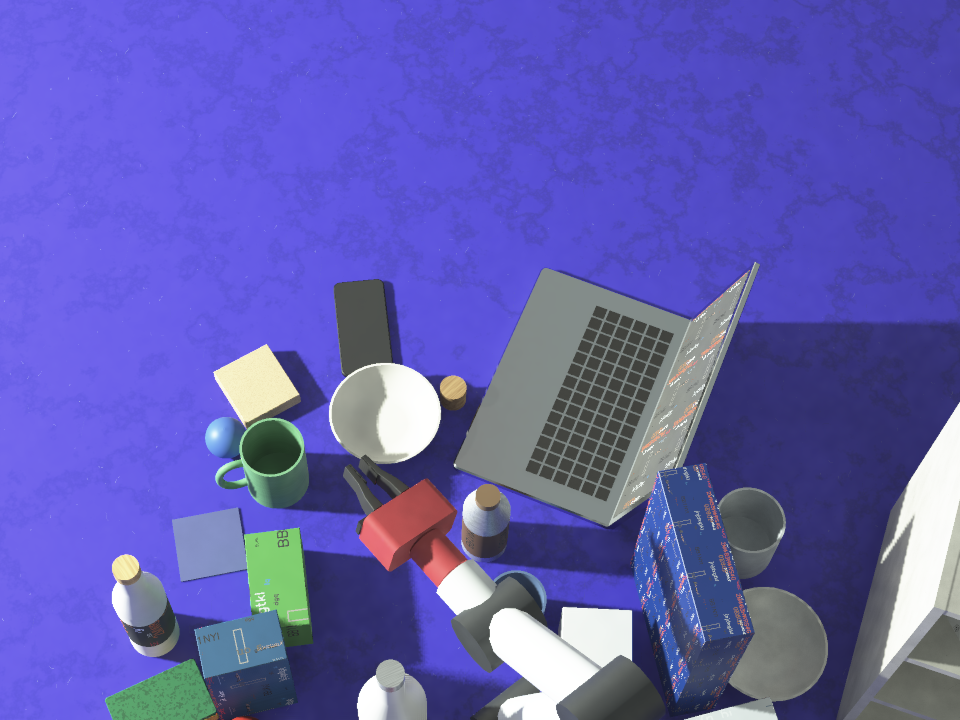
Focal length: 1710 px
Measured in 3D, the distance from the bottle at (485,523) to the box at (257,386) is 0.38 m.
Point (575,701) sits 1.56 m from the camera.
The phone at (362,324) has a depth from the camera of 2.29 m.
